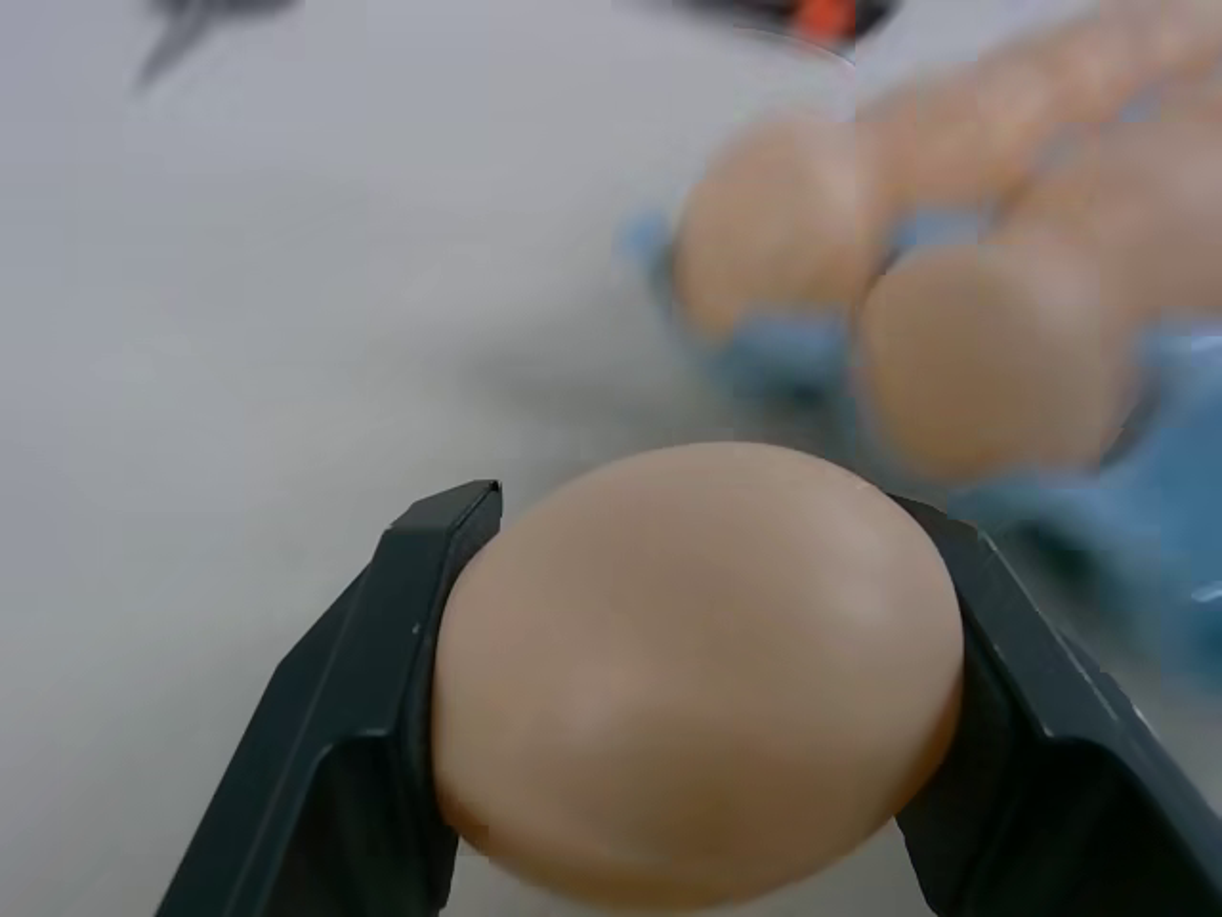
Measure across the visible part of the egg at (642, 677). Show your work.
Physical size ≈ 4.4 cm
Edges: (436, 677), (961, 677)
Apparent size = 961 - 436 = 525 px
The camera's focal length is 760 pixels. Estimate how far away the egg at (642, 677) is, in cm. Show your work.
Distance from the camera = focal length * physical size / apparent size = 760 * 4.4 / 525 = 6.4 cm
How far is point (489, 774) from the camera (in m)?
0.060
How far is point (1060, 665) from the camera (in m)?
0.062
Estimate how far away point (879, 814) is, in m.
0.061
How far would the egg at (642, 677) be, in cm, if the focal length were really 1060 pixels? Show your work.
Distance from the camera = focal length * physical size / apparent size = 1060 * 4.4 / 525 = 8.9 cm
